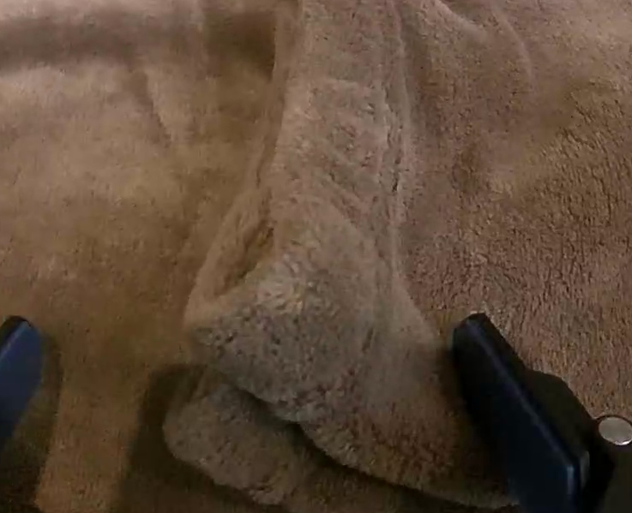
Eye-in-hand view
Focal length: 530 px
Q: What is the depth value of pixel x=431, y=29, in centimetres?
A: It's 13.9 centimetres away.
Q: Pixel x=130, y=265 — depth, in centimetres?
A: Depth: 13.2 centimetres.
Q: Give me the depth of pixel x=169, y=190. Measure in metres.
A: It's 0.146 metres away.
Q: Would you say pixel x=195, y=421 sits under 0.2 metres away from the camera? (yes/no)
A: yes
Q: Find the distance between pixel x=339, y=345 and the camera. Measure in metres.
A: 0.089 metres.
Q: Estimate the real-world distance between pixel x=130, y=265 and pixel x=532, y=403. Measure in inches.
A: They're about 4.0 inches apart.
